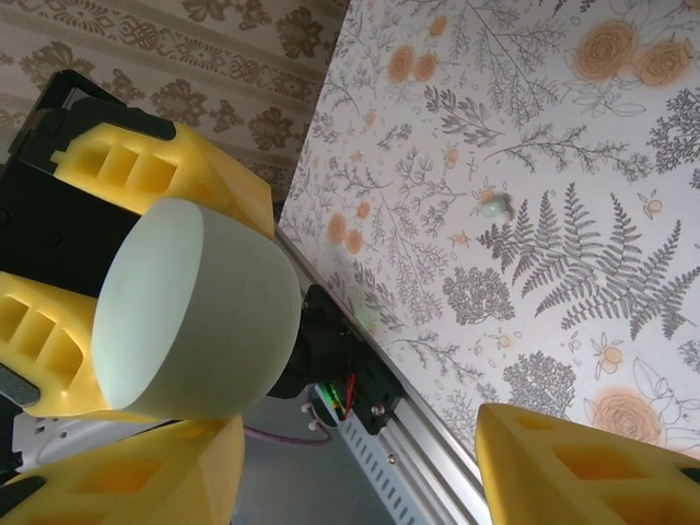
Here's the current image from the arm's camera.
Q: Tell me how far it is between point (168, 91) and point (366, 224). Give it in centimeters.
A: Around 32.4 cm
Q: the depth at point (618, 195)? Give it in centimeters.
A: Around 28.3 cm
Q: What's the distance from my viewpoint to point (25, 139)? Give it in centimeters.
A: Around 12.5 cm
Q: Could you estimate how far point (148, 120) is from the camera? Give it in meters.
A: Around 0.113 m
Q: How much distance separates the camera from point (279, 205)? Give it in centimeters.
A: Around 72.1 cm
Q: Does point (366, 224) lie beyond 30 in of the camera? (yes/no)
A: No
